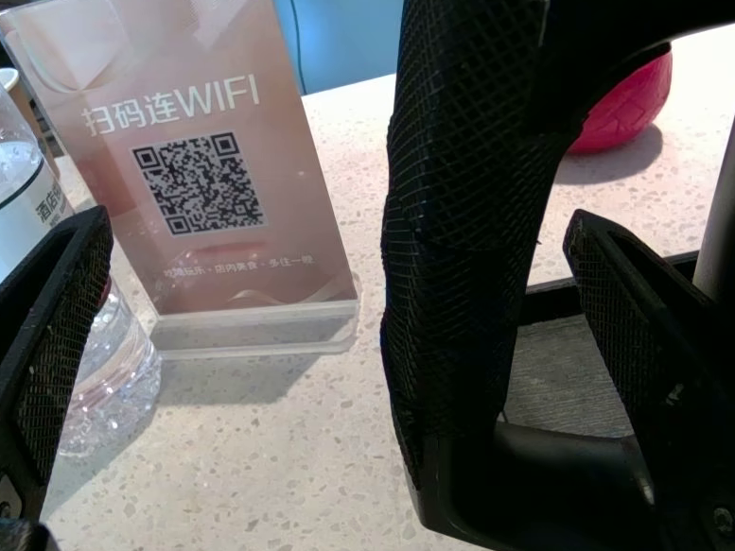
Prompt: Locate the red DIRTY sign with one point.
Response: I'd need a view that shows the red DIRTY sign, and this one doesn't.

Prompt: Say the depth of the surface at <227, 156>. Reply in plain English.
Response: 9 in, roughly.

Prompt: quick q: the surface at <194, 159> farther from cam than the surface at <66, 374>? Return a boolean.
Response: True

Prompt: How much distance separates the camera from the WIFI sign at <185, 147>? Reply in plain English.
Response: It's 9 in away.

